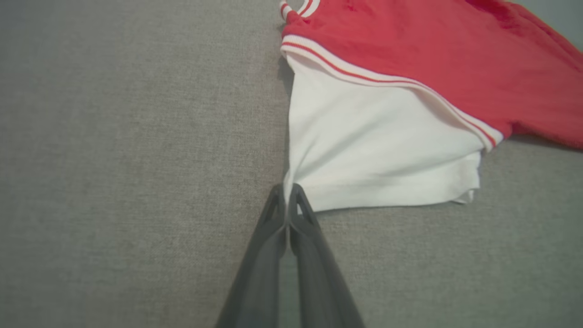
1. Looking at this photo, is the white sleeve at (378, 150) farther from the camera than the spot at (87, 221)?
Yes.
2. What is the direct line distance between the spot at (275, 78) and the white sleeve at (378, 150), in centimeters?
Approximately 8.3cm.
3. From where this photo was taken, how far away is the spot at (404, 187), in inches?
Approximately 5.0in.
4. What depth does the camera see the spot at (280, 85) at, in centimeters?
Approximately 14.9cm.
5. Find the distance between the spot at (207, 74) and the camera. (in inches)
Approximately 5.7in.
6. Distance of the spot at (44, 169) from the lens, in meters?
Approximately 0.103m.
